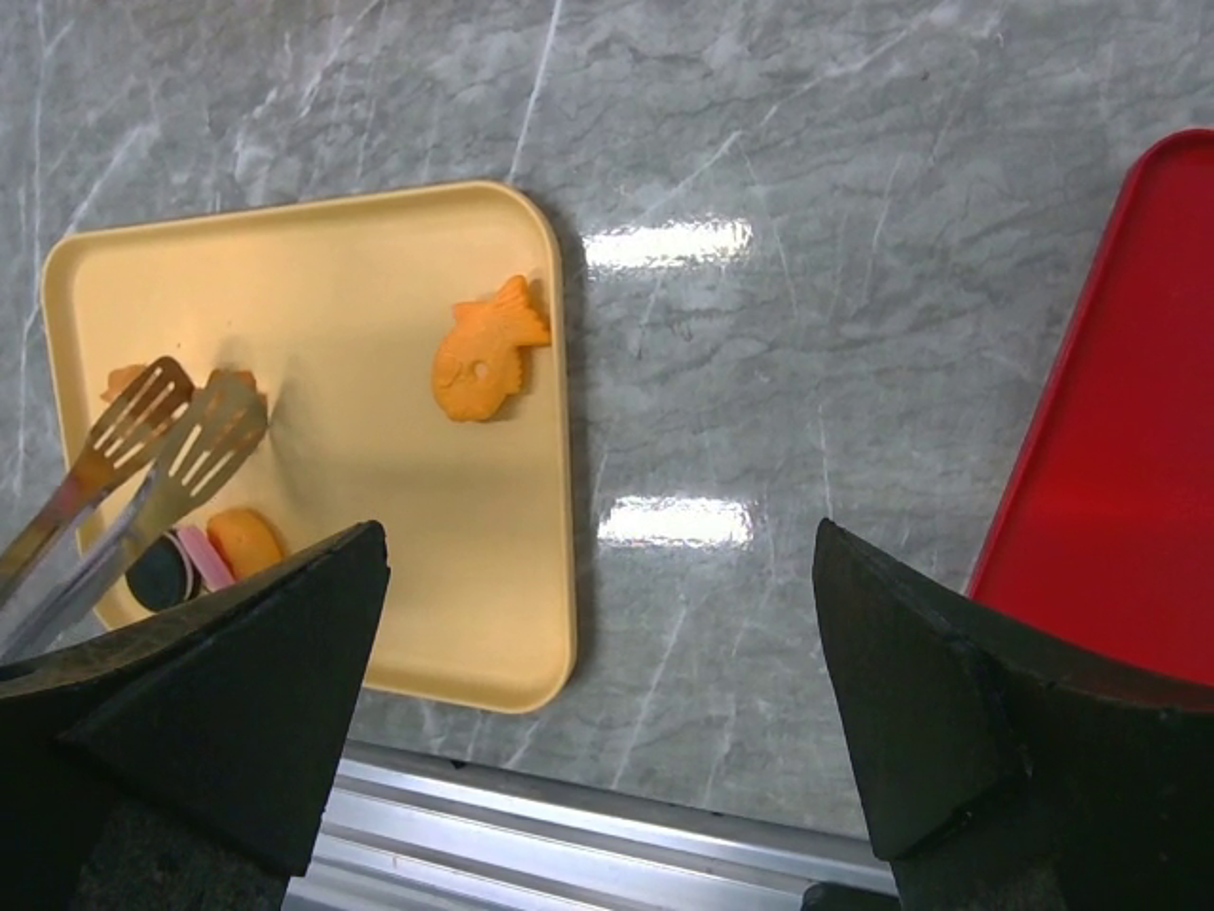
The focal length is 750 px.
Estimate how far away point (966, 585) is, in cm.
25.7
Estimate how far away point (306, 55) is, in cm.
32.6
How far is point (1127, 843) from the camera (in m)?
0.059
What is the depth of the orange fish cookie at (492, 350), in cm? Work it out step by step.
Physical size ≈ 5.3 cm
Opposite edges: (430, 381), (545, 326)
Apparent size = √((545 - 430)² + (381 - 326)²) = 127 px
Depth = focal length × physical size / apparent size = 750 × 5.3 / 127 = 31.3 cm
